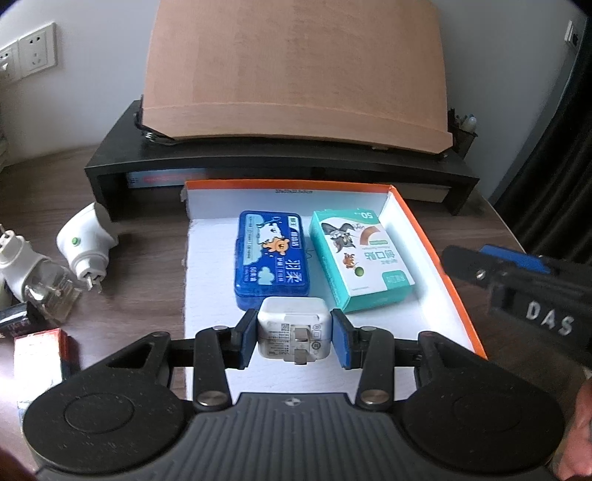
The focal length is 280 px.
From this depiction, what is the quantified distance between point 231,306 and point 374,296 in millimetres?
121

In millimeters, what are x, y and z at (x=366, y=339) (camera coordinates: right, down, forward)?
(29, 35, 106)

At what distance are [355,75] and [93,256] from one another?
0.334 meters

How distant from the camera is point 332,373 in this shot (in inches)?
7.92

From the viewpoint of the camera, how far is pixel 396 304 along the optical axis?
0.827ft

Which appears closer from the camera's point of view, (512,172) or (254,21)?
(254,21)

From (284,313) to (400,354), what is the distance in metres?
0.062

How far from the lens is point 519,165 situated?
590 millimetres

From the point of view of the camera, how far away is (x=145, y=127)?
22.3cm

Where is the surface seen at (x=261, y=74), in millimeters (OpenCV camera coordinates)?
(-36, -189, 248)

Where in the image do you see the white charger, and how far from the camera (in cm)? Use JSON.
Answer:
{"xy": [293, 333], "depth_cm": 13.3}

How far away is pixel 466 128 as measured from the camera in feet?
1.334

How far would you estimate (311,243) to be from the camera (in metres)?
0.277

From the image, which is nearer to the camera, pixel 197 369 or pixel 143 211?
pixel 197 369

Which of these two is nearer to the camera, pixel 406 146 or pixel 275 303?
pixel 275 303

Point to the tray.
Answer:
(437, 255)

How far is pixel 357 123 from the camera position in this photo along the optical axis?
10.80 inches

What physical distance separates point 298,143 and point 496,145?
628 millimetres

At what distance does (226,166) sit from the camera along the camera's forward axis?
0.815ft
